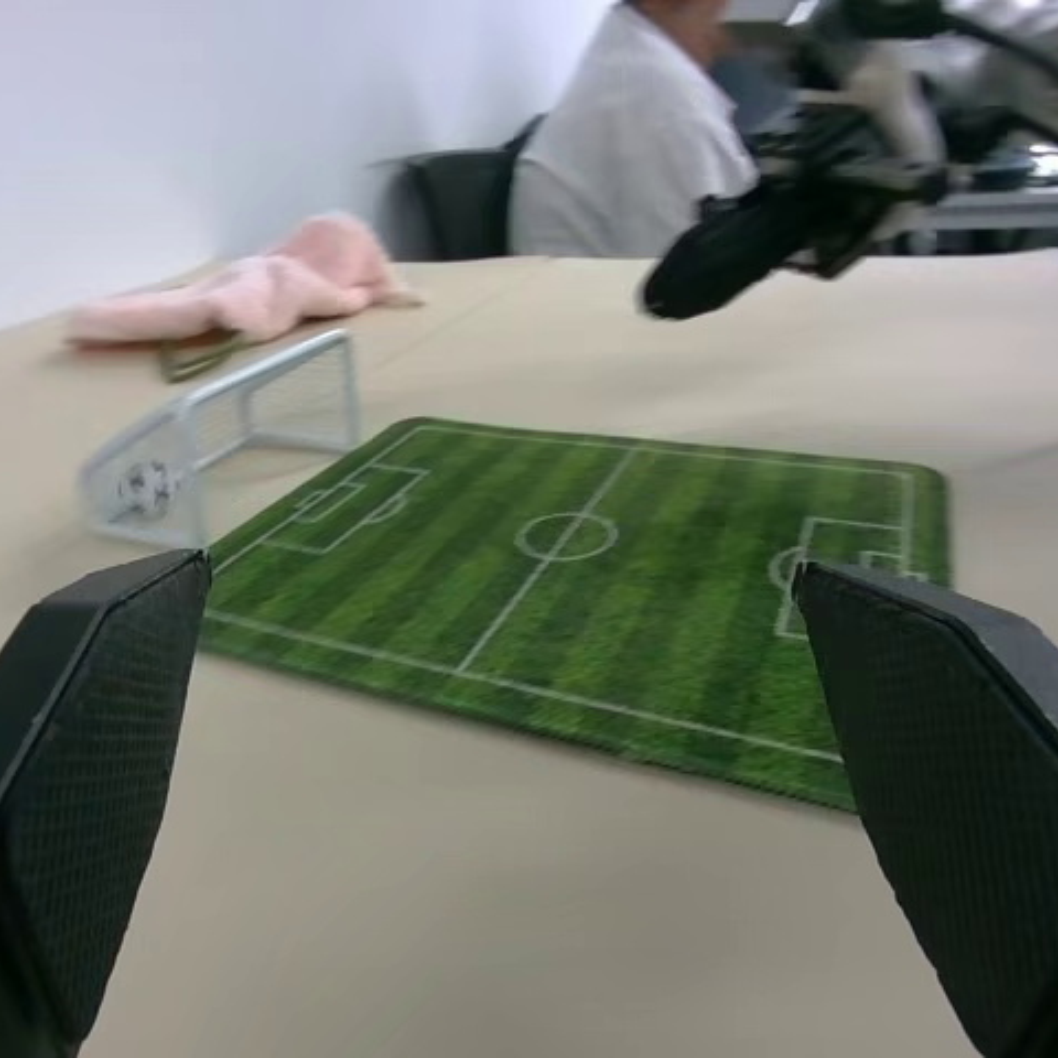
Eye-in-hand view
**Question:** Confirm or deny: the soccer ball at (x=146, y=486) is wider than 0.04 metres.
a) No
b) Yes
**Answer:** a

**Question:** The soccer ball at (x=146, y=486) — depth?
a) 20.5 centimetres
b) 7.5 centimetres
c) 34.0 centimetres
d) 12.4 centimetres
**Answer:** c

